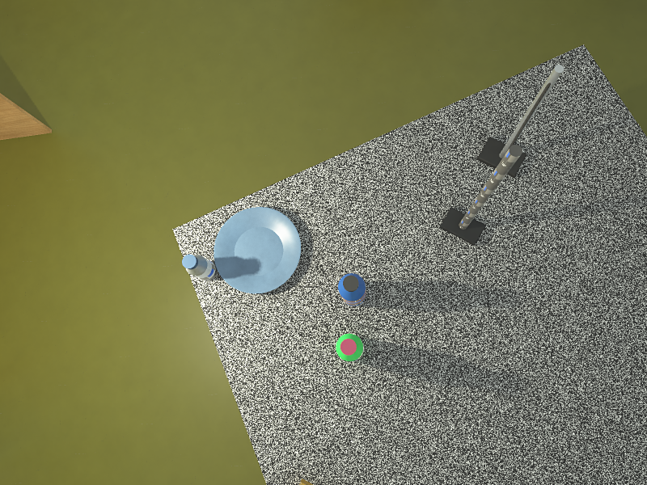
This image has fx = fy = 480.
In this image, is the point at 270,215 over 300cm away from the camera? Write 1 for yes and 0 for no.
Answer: 0
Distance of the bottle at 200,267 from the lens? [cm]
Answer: 101.7cm
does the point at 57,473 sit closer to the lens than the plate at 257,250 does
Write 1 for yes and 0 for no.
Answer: 0
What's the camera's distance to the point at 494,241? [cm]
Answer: 106.3cm
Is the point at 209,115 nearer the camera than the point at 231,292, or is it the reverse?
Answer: The point at 231,292
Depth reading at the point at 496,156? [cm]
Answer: 109.2cm
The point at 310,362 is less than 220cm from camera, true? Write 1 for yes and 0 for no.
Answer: 1
